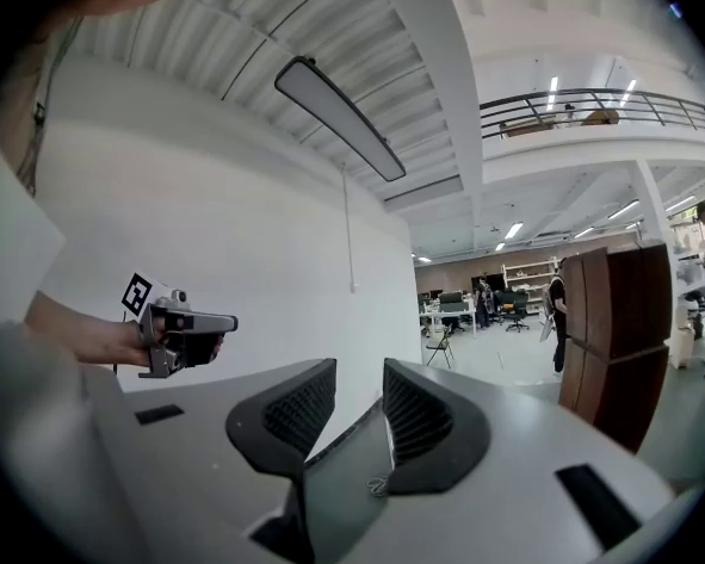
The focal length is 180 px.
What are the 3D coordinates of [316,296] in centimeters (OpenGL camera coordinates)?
(-26.6, -10.7, -132.0)

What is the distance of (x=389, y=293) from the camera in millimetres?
2317

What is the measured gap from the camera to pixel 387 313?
2.20m

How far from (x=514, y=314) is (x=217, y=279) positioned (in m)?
6.64

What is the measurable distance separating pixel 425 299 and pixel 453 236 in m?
2.14

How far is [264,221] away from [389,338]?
188.0 cm

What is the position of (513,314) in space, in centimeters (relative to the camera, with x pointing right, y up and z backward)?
(486.4, -103.7, -429.4)

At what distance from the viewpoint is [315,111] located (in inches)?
28.43

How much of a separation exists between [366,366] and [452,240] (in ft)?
15.64

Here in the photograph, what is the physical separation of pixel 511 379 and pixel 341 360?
2.69 m

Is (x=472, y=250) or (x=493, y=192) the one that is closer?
(x=493, y=192)

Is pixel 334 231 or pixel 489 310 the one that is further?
pixel 489 310

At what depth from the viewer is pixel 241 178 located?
0.90 metres

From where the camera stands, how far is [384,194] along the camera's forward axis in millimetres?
2377

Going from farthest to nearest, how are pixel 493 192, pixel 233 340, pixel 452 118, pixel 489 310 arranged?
1. pixel 489 310
2. pixel 493 192
3. pixel 452 118
4. pixel 233 340

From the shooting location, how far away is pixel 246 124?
89.2cm

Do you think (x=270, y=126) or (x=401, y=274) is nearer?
(x=270, y=126)

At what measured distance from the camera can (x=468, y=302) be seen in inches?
172.69

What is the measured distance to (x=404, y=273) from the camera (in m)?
2.89

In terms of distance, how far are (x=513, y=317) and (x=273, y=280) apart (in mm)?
6216

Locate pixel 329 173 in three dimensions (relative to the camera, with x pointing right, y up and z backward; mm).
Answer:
(-230, 1065, -1588)

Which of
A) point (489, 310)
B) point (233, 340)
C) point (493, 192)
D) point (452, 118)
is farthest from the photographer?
point (489, 310)

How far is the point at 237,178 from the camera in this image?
88.0 cm
